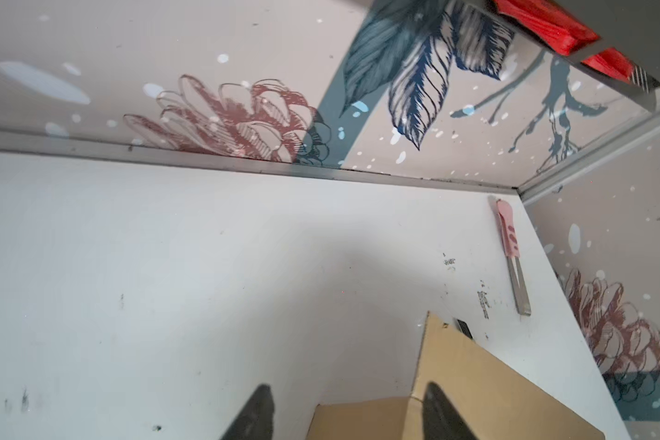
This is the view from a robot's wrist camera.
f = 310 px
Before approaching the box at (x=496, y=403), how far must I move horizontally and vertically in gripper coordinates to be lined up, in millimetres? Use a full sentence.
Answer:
The sideways and vertical offset from the gripper's axis to the box at (x=496, y=403) is 128 mm right and 158 mm down.
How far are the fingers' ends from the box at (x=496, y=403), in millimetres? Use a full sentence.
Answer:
Right now, the box at (x=496, y=403) is 229 mm from the gripper tips.
